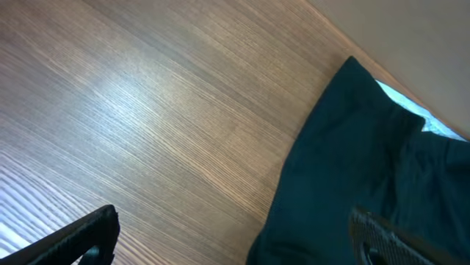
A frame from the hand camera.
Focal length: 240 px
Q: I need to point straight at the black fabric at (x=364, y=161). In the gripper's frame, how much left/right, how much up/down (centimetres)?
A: It's 22.5cm to the right and 15.5cm down in the gripper's frame.
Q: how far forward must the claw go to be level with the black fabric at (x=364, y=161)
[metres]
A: The black fabric at (x=364, y=161): 0.279m.
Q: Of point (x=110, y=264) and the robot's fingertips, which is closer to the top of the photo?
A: The robot's fingertips are closer to the top edge than point (x=110, y=264).
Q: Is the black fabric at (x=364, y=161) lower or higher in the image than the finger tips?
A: In the image, the black fabric at (x=364, y=161) appears higher than the finger tips.
